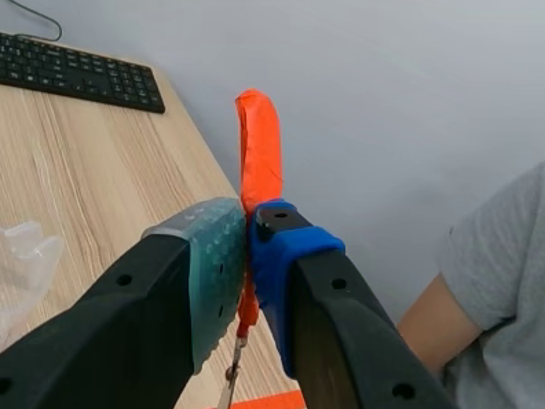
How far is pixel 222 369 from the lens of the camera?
50.4 cm

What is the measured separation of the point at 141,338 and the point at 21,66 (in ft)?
2.486

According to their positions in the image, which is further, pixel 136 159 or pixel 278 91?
pixel 278 91

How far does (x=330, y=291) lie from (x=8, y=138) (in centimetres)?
63.6

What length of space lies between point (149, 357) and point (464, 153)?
0.887 metres

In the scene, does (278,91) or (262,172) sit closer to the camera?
(262,172)

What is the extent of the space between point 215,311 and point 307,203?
89.7 cm

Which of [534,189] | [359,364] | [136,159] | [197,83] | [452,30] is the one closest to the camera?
[359,364]

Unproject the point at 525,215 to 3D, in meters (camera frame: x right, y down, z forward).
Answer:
(0.308, 0.013, 0.641)

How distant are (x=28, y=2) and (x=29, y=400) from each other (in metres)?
1.052

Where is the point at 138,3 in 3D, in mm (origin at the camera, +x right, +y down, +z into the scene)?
(-224, -337, 915)

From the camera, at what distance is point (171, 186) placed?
699mm

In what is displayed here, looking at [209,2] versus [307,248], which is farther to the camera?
[209,2]

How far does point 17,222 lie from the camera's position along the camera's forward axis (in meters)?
0.539

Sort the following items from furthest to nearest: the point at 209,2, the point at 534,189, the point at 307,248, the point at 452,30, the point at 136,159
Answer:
the point at 209,2
the point at 452,30
the point at 136,159
the point at 534,189
the point at 307,248

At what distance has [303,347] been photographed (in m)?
0.096

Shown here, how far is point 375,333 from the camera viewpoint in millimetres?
76

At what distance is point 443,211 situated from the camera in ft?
3.129

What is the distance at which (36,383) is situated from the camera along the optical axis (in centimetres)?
6.4

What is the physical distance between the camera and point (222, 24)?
35.37 inches

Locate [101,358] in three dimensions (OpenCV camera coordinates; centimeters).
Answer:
(-2.4, 2.1, 7.5)

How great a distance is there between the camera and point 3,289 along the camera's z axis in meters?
0.445

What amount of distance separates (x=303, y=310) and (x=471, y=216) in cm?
66.3
